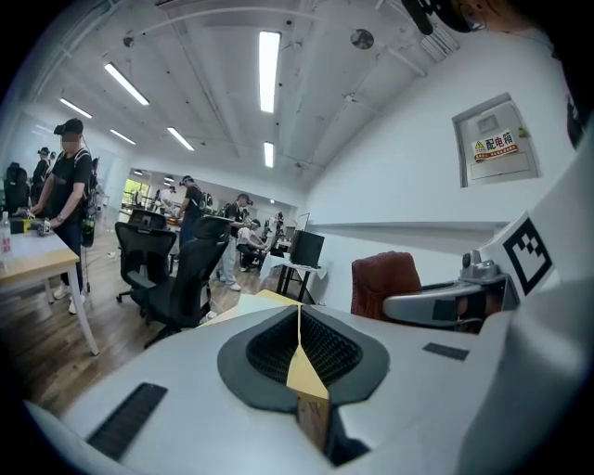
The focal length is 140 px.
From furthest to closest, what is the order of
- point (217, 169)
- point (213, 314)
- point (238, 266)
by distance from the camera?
point (217, 169) → point (238, 266) → point (213, 314)

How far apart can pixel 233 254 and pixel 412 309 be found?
2.507 meters

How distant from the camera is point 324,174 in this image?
349.0 centimetres

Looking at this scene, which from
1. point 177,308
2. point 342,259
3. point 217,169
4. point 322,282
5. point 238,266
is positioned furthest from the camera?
point 217,169

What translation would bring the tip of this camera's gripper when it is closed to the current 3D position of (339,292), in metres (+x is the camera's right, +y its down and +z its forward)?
(0.530, 0.682, 1.598)

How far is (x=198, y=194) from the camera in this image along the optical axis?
2.341m

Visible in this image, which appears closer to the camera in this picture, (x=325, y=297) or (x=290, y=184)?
(x=325, y=297)

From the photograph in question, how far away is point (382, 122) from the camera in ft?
4.427

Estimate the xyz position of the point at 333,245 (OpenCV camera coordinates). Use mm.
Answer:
(599, 154, 2292)

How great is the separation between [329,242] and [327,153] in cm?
211.6

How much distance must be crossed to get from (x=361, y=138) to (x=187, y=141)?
4.584m

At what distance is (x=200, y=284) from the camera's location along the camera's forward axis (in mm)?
838

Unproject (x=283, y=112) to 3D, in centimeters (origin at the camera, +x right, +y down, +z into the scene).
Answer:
(-27.9, -243.6, 222.4)

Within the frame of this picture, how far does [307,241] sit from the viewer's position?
1958 millimetres

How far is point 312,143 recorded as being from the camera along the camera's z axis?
9.734 ft

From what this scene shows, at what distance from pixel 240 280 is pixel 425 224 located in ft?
9.432

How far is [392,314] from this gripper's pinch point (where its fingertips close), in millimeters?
97

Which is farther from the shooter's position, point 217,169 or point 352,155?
point 217,169

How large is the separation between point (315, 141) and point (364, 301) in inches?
141.07

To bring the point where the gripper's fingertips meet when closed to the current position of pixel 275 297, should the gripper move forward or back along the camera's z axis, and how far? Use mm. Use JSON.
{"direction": "forward", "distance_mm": 801}

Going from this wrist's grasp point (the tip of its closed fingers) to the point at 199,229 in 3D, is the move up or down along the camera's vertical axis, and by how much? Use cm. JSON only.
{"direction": "up", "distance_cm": 9.2}

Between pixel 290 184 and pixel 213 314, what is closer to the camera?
pixel 213 314

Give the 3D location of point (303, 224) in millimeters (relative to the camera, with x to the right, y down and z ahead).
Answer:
(138, -318, 3624)

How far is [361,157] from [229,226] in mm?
1968

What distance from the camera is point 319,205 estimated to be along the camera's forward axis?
3189mm

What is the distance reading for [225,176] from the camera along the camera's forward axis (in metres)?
4.659

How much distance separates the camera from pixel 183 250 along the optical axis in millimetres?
616
